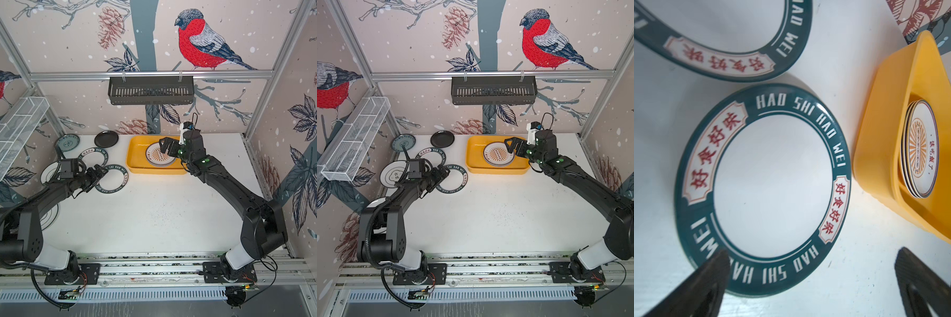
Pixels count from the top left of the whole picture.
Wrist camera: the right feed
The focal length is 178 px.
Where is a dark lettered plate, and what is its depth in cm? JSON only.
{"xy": [767, 186], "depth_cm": 17.6}
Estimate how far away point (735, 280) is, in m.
0.145
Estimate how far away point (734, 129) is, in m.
0.147
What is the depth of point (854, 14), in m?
0.262
